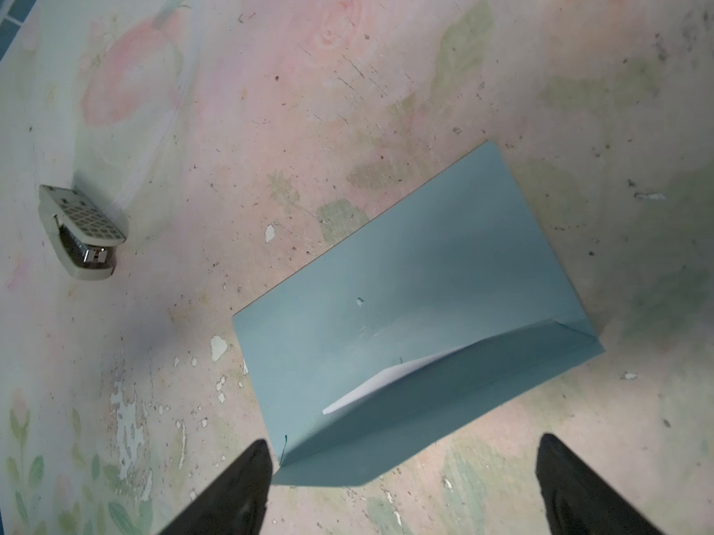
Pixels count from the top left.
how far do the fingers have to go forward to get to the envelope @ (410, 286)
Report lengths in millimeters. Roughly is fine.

roughly 100 mm

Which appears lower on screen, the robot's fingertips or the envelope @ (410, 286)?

the robot's fingertips

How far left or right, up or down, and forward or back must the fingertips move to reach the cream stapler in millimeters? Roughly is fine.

left by 279 mm, up by 3 mm and forward by 199 mm

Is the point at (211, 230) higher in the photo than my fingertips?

yes

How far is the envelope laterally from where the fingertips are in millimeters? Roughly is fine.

right by 8 mm

